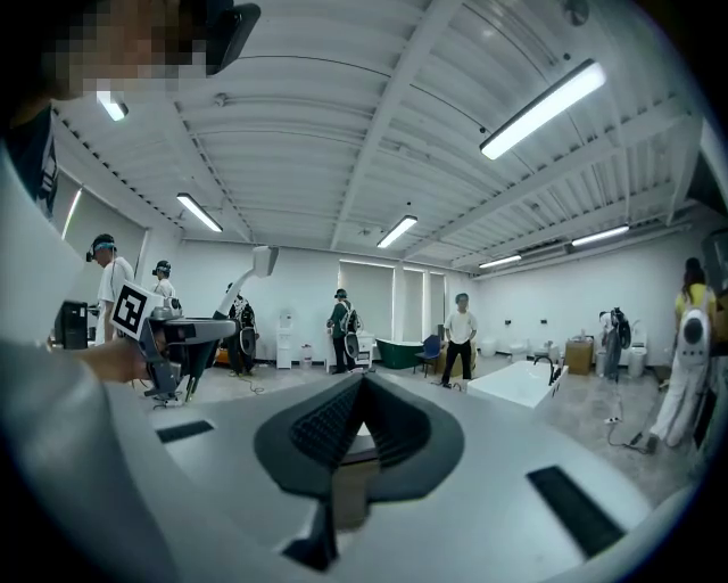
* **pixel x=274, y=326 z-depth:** 353.7 cm
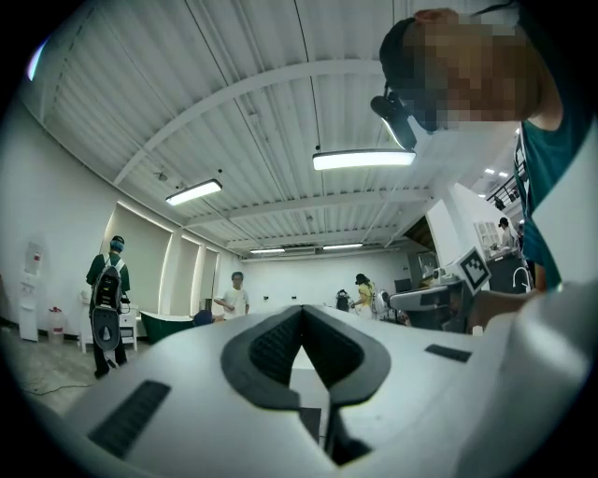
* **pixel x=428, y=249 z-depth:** 362.4 cm
